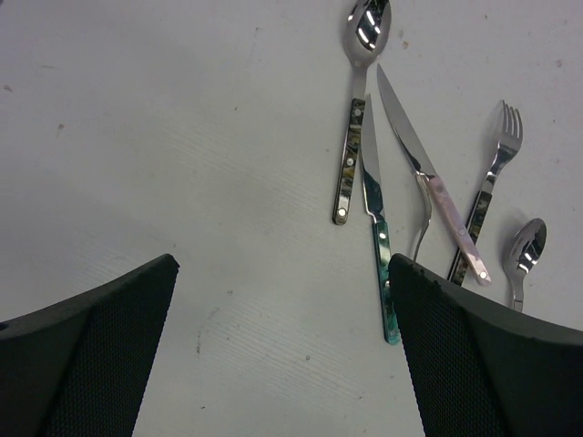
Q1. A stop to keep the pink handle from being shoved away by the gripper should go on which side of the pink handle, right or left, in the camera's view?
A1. right

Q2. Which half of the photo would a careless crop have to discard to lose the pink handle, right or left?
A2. right

